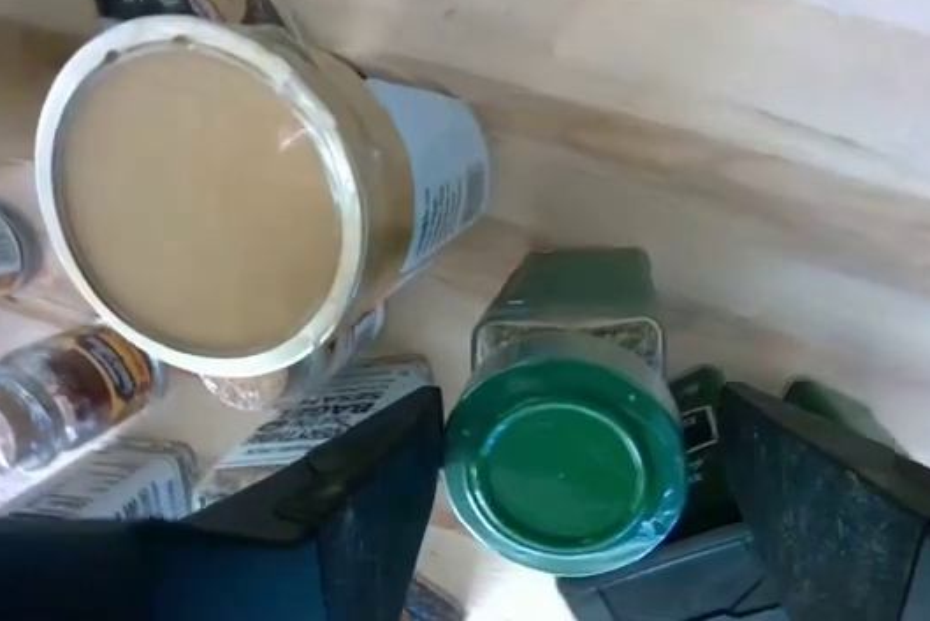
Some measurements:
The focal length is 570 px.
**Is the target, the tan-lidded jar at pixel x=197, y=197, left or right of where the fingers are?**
Left, that's it.

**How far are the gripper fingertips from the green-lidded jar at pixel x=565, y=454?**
Distance is 1.9 cm.

